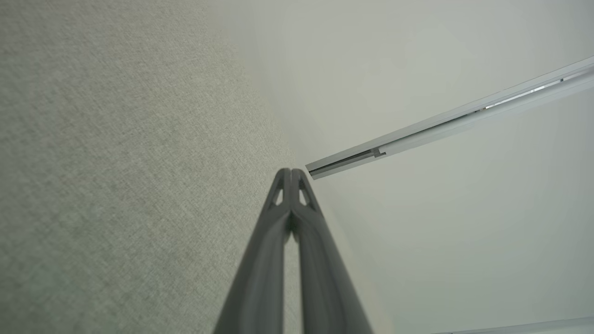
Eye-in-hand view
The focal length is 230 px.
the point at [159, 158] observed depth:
16.5 centimeters
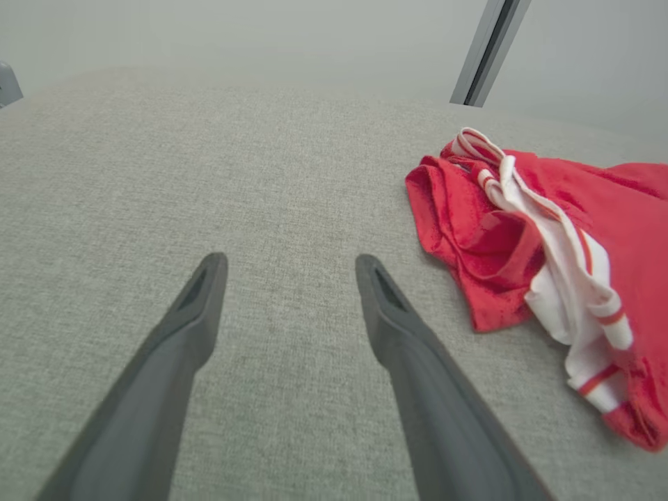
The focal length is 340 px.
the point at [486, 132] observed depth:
32.6 centimeters
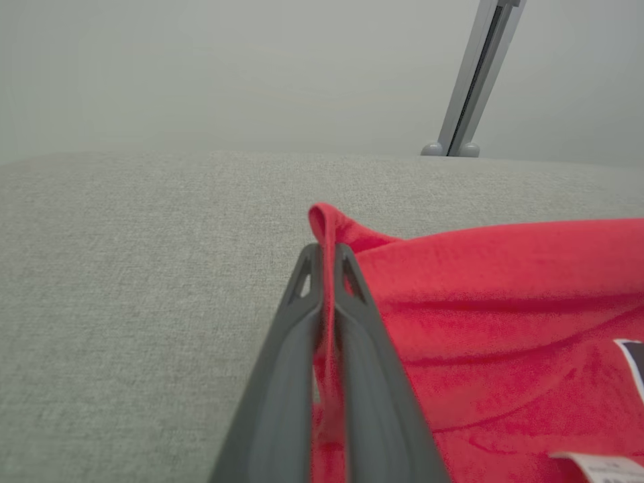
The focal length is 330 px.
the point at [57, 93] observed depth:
53.5 centimeters
